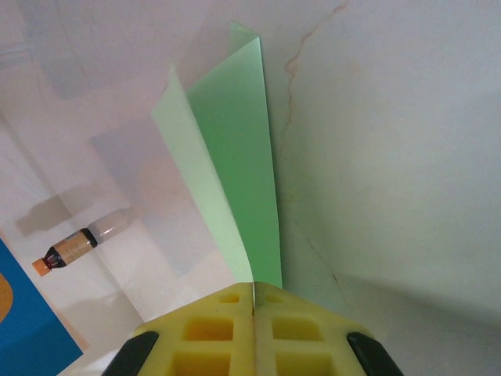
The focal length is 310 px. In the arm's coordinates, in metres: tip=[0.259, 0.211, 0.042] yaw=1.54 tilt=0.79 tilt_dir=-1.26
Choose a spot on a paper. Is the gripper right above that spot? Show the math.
Paper: pixel (214, 129)
Spot straight below the gripper: (314, 239)
Offset right in the picture ≈ -0.048 m
Offset up in the picture ≈ 0.028 m
Picture right, in the arm's axes = (cos(yaw), sin(yaw)) = (cos(1.54), sin(1.54)) = (0.031, 1.000)
Picture up, in the arm's axes = (-sin(yaw), cos(yaw)) = (-1.000, 0.031)
Move = offset right · picture right + offset up · picture up = -0.048 · (0.031, 1.000) + 0.028 · (-1.000, 0.031) = (-0.029, -0.047) m
Target = tip + move = (0.259, 0.211) + (-0.029, -0.047) = (0.230, 0.164) m
Length of the move = √((-0.029)² + (-0.047)²) = 0.055 m
Lined up (within 0.02 m)? 0.055 ≥ 0.02, so no
